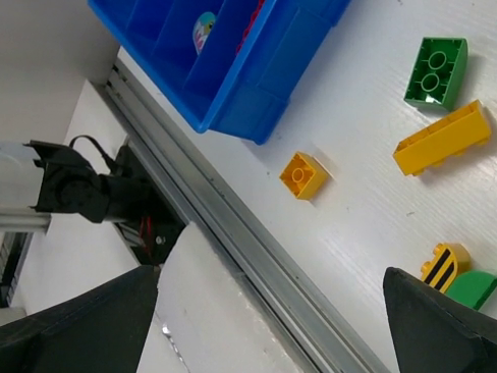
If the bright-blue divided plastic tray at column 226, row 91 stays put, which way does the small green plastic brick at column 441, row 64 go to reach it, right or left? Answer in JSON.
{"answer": "left"}
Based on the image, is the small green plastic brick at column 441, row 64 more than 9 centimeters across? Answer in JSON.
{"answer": false}
